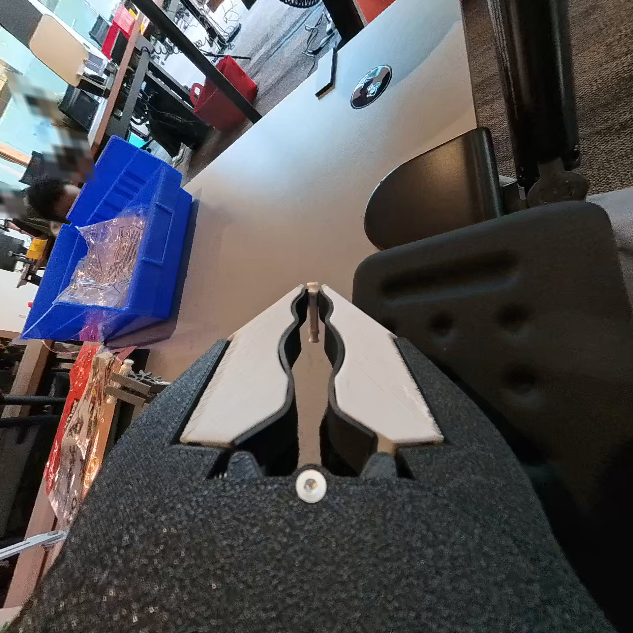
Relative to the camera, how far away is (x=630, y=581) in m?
0.068

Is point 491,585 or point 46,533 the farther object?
point 46,533

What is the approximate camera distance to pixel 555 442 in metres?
0.082

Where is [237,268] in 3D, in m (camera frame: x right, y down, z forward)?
(-0.078, -0.047, 0.261)

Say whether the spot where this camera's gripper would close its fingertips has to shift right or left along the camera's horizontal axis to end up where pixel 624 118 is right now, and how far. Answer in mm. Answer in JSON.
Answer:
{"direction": "right", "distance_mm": 777}

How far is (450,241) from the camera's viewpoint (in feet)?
0.388

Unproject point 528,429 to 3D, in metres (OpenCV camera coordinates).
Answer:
(0.069, 0.037, 0.086)

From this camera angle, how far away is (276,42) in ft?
7.025

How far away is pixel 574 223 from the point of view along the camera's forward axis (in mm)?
94

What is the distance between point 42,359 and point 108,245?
4.664ft

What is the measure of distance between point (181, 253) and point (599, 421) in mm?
402

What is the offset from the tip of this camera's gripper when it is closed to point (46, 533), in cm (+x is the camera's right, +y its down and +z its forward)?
(-32.7, 27.8, 17.0)

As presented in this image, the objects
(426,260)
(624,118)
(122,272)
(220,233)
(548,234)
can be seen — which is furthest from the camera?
(624,118)

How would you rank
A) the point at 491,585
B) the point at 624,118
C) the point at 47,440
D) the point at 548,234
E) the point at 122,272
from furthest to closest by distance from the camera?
the point at 47,440
the point at 624,118
the point at 122,272
the point at 548,234
the point at 491,585

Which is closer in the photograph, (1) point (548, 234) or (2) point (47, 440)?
(1) point (548, 234)

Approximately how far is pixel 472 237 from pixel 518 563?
10.7 cm

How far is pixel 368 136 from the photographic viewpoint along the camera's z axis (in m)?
0.193

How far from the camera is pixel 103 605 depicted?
0.038 metres

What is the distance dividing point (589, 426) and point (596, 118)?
1070 mm

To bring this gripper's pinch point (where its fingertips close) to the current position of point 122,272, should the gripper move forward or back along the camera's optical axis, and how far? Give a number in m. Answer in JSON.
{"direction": "forward", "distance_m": 0.192}

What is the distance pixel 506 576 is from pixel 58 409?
1734 millimetres

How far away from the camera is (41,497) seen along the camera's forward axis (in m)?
0.485

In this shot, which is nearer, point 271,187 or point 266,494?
point 266,494

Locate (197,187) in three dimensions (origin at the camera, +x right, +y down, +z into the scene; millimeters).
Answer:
(-174, -189, 388)

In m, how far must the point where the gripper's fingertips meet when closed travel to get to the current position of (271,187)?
0.162

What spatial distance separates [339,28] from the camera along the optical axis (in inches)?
41.34

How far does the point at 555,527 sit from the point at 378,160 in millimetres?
200
